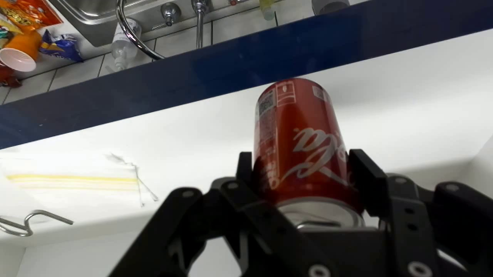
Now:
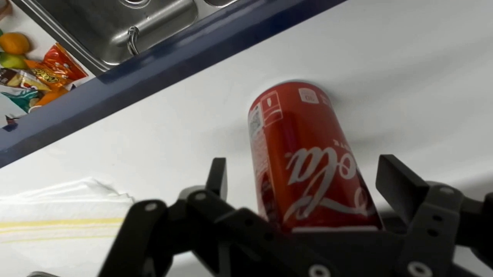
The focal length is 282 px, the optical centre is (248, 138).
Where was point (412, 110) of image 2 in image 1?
hidden
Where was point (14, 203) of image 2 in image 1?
[42, 162]
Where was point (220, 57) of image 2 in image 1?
[216, 91]
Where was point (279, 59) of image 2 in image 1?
[254, 98]
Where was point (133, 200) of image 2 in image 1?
[136, 167]
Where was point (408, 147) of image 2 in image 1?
hidden
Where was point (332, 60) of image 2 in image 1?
hidden
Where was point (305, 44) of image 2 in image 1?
hidden
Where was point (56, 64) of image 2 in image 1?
[30, 7]
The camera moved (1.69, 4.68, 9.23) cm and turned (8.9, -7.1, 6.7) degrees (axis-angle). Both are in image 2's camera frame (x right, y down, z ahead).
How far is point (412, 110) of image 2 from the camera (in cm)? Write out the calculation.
In image 1: hidden, so can't triangulate
Estimated depth ≈ 19.7 cm
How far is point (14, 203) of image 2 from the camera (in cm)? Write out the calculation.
In image 1: (42, 162)
Lens distortion: small
With the camera's turn undone = (42, 162) rotated by (-8.9, 7.1, -6.7) degrees = (92, 224)
Shift in x = 92 - 14 = 78 px
Pixels from centre = 92 - 248 = -156 px
Depth = (focal length · move right - pixels from centre · move ahead) / shift = (282 · 1.69 - (-156) · 9.23) / 78 = (476.58 - (-1439.88)) / 78 = 1916.46 / 78 = 24.6 cm
